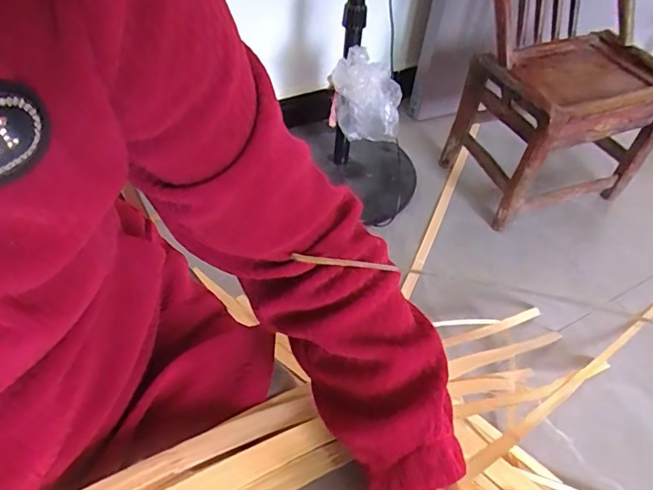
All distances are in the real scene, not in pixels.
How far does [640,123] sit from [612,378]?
53.3 centimetres

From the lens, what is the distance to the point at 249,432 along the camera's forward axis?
33.0 centimetres

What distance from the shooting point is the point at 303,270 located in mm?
303

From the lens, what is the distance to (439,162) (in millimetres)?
1291

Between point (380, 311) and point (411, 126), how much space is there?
1.230 meters

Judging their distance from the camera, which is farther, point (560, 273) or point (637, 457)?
point (560, 273)

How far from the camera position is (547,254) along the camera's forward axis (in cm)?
113.7

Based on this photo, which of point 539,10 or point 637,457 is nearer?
point 637,457

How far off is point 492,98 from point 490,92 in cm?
1.6

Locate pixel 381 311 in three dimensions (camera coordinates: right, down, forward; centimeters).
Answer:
(3.6, 4.3, 31.5)

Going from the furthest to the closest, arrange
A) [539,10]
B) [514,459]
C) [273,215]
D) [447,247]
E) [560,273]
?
1. [539,10]
2. [447,247]
3. [560,273]
4. [514,459]
5. [273,215]

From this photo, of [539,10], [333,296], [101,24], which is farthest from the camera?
[539,10]

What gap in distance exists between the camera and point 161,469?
11.58 inches

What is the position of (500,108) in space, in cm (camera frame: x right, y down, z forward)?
(37.5, -29.4, 105.2)

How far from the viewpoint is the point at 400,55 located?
140.1cm

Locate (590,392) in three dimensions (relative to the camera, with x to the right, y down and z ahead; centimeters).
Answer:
(48.2, 26.9, 89.2)

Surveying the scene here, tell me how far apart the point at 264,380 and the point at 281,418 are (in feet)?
0.111

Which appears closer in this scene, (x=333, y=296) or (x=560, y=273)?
(x=333, y=296)

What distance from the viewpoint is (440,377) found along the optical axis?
0.961 feet

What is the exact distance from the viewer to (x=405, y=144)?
1.361m

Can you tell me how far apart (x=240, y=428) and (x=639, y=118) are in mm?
1052

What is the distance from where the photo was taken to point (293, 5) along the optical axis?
110.9 cm

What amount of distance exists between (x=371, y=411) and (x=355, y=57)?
0.837 metres
